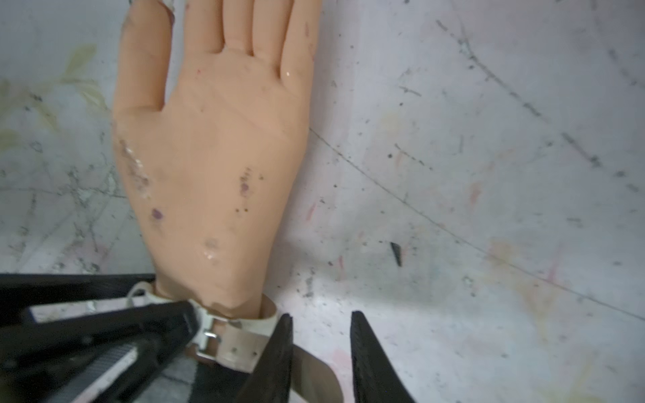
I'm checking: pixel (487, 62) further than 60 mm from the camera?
yes

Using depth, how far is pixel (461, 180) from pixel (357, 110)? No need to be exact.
60 mm

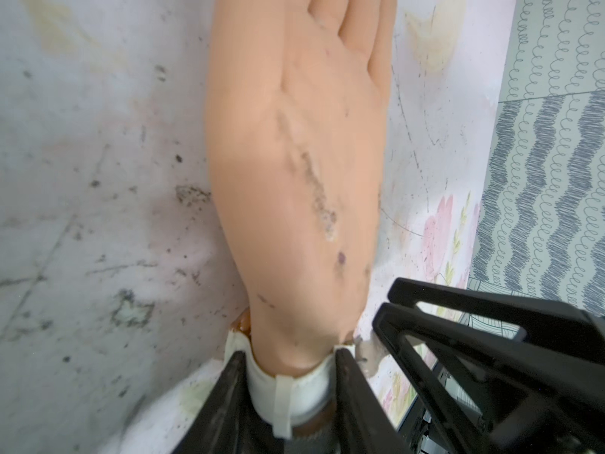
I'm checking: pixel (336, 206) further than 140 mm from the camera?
no

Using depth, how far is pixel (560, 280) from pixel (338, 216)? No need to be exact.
668 mm

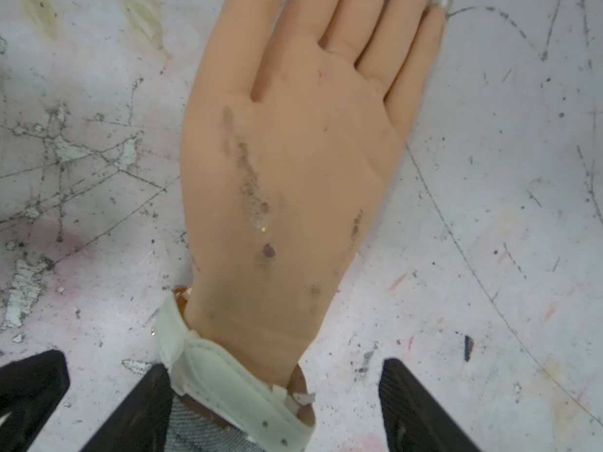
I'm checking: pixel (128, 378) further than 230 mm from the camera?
no

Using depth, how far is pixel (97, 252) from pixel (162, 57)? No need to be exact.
86 mm

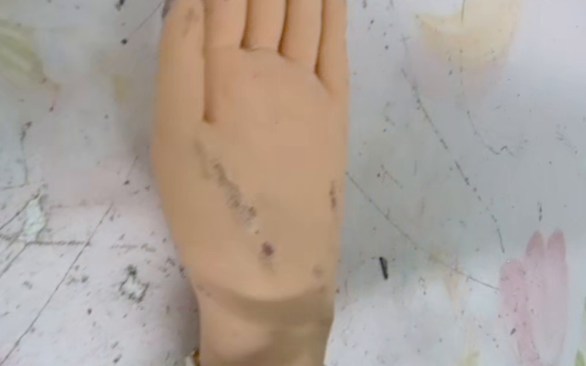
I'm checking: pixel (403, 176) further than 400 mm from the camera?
no

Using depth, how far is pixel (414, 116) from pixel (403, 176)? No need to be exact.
35 mm

